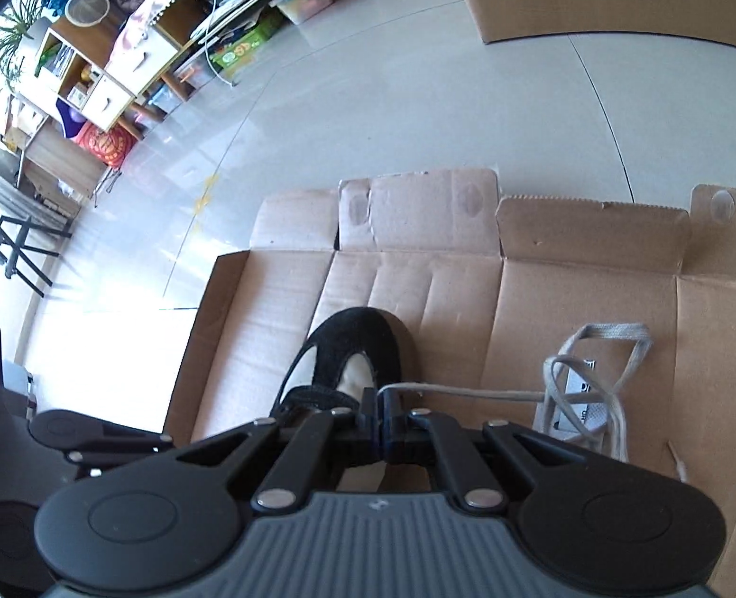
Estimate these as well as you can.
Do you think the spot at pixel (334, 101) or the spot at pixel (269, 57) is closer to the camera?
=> The spot at pixel (334, 101) is closest.
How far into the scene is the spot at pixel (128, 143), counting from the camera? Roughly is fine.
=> Roughly 1.49 metres.
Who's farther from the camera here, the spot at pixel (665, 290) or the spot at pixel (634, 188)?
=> That would be the spot at pixel (634, 188).
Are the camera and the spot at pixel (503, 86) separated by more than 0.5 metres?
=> No
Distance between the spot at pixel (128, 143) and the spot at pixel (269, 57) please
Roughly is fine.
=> Around 1.27 metres, point to point.
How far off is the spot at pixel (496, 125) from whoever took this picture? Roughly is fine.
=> Depth: 0.29 metres.
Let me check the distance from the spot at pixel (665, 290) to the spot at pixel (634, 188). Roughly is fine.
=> ~0.09 metres
